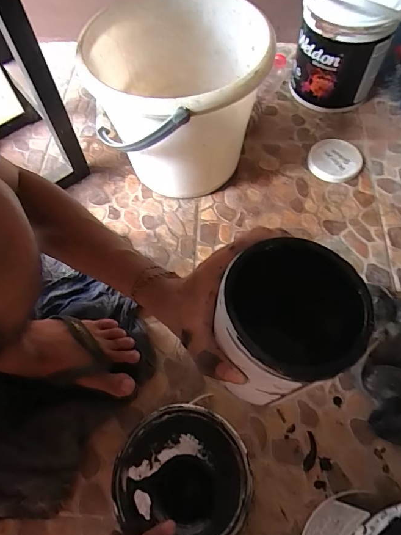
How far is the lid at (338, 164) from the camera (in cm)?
72.1
